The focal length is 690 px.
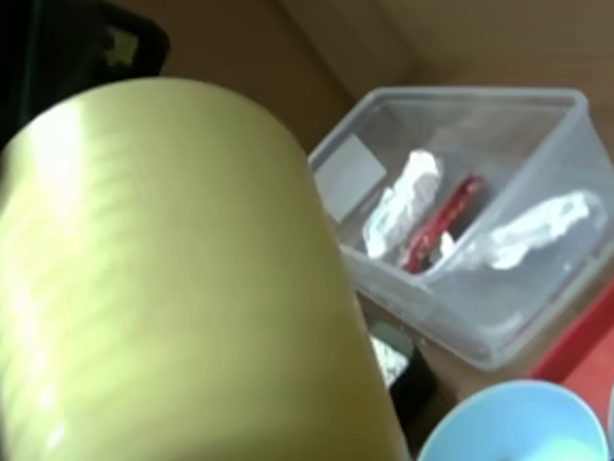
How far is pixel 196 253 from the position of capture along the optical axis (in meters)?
0.102

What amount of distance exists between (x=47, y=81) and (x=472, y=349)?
437 mm

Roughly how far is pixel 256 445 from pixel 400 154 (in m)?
0.711

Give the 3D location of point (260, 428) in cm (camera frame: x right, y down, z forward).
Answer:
(-0.6, 2.5, 8.5)

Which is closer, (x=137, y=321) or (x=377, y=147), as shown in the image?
(x=137, y=321)

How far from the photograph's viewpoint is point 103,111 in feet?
0.392

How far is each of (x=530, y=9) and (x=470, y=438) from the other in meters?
0.469

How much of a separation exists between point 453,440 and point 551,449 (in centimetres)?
5.8

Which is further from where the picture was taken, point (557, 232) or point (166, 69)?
point (166, 69)

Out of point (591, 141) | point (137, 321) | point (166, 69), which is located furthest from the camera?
point (166, 69)

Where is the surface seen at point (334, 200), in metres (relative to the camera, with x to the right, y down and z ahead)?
(0.029, -0.032, 0.767)

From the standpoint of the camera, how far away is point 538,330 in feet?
1.665

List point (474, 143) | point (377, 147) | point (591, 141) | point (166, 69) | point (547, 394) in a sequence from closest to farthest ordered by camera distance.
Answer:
point (547, 394), point (591, 141), point (474, 143), point (377, 147), point (166, 69)

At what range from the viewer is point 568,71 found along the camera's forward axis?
0.726 m

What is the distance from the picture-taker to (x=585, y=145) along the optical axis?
49.2 cm

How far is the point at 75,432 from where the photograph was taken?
87 millimetres

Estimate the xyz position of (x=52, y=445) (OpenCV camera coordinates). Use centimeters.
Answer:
(-3.3, 2.8, 8.7)

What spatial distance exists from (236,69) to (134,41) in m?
0.745

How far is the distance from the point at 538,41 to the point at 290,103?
0.347m

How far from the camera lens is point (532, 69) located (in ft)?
2.555

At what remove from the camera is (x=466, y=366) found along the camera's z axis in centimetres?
53.3

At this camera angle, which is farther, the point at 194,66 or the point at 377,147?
the point at 194,66

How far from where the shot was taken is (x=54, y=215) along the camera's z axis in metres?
0.109
